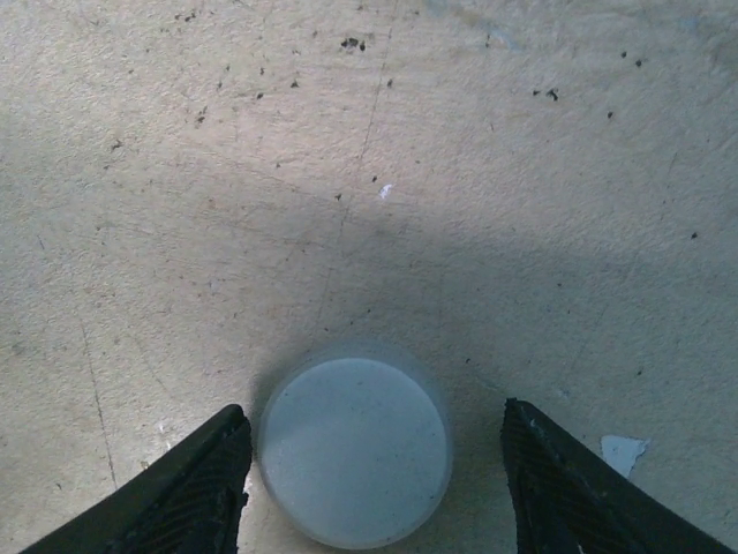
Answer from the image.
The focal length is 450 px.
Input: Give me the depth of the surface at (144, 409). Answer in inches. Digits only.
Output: 4.0
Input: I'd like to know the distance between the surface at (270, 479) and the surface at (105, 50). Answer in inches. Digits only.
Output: 4.0
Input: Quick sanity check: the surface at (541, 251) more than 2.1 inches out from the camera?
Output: Yep.
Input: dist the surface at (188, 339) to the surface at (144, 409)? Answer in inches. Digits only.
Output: 0.7
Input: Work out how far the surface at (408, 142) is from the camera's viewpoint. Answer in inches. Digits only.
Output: 3.9
